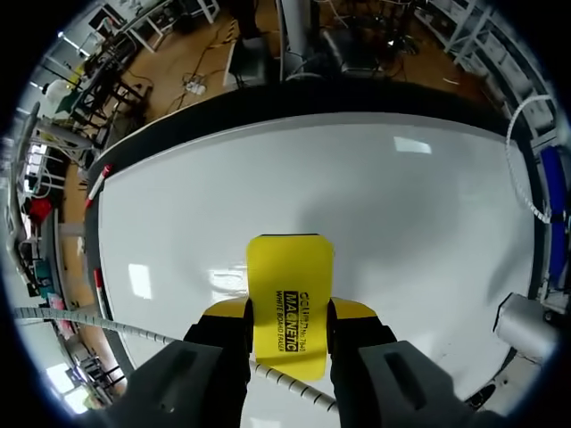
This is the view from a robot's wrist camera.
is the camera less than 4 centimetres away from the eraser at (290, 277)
no
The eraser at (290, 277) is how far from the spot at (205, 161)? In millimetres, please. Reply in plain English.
A straight line from the spot at (205, 161) to the eraser at (290, 277) would be 171 millimetres long.
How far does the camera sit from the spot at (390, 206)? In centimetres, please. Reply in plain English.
The spot at (390, 206) lies at roughly 16.9 centimetres from the camera.
